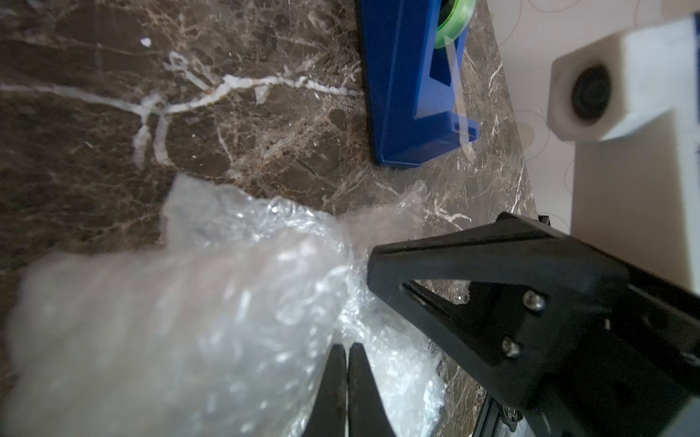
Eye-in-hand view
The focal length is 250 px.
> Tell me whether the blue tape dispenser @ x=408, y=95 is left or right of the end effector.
Hmm, right.
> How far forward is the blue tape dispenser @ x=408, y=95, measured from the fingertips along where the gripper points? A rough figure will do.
Close to 13 centimeters.
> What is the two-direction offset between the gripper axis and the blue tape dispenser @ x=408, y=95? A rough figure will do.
Shift 4 centimeters to the right and 8 centimeters up.
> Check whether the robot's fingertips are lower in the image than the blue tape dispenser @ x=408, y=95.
Yes.
